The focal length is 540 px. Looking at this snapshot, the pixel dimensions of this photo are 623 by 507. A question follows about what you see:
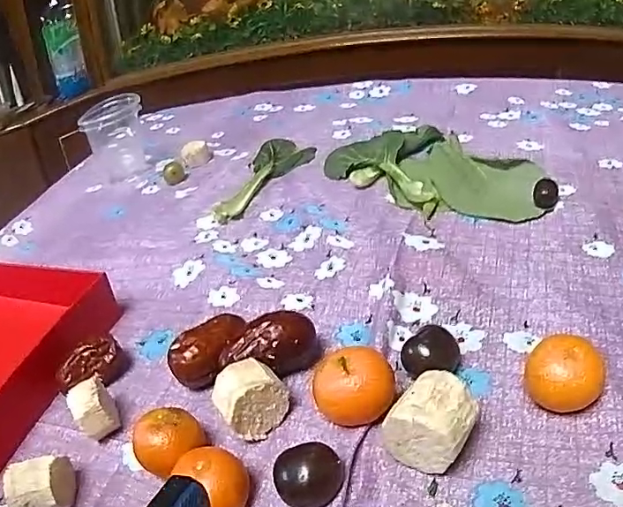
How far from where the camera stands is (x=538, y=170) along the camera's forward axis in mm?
422

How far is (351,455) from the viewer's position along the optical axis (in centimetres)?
21.9

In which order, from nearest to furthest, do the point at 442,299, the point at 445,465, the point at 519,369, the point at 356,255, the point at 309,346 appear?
the point at 445,465 → the point at 519,369 → the point at 309,346 → the point at 442,299 → the point at 356,255

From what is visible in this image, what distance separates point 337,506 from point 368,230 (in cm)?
21.9

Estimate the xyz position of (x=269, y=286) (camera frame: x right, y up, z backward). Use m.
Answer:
(-0.026, -0.020, -0.340)

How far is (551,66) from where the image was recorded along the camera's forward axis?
1.21 m

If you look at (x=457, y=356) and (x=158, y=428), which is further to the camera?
(x=457, y=356)

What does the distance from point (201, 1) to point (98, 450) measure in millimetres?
1407

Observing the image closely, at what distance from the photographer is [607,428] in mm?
199

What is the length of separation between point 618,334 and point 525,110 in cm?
38.8

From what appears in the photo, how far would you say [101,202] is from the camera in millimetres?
561

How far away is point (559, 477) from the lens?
187mm

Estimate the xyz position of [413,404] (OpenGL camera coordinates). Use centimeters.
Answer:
(3.8, -5.7, -19.6)

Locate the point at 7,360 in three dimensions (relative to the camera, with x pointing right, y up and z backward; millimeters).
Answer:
(-218, -65, -334)

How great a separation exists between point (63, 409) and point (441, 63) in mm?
1238

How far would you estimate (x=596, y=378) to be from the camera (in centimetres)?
20.1

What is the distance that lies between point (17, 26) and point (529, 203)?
171.9cm

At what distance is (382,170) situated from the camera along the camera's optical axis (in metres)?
0.46

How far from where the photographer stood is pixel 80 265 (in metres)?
0.43

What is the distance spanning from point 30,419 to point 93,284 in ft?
0.31

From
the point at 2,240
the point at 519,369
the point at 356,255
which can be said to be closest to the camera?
the point at 519,369

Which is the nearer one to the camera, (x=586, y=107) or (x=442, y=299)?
(x=442, y=299)

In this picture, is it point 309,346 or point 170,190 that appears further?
point 170,190
